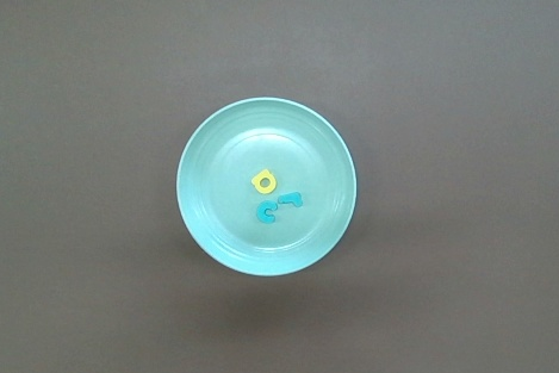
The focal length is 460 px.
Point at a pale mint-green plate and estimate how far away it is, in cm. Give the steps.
Pixel: (275, 135)
Edge pixels: (176, 186), (355, 186)
Apparent span = 355 - 176 = 179 px
Actual span ≈ 19.7 cm
Distance = focal length * actual span / apparent span = 460 * 19.7 / 179 = 50.6 cm
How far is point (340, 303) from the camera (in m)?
0.56
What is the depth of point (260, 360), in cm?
57.2
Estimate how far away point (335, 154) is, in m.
0.51
